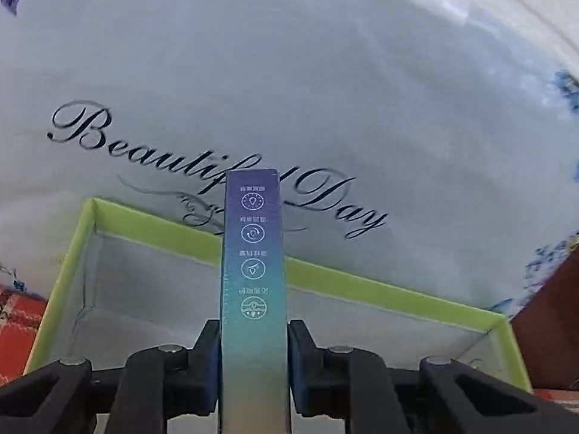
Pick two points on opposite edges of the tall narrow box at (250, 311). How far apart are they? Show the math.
Real size: about 2.0 cm
Opposite edges: (219, 311), (287, 311)
Apparent size = 287 - 219 = 68 px
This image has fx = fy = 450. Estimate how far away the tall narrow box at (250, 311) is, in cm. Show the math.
Distance from the camera = focal length * real size / apparent size = 450 * 2.0 / 68 = 13.2 cm
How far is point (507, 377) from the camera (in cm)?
24.6
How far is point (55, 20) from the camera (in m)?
0.15
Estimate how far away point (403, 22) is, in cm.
16.1
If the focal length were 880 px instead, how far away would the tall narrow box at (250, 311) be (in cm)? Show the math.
Distance from the camera = focal length * real size / apparent size = 880 * 2.0 / 68 = 25.9 cm
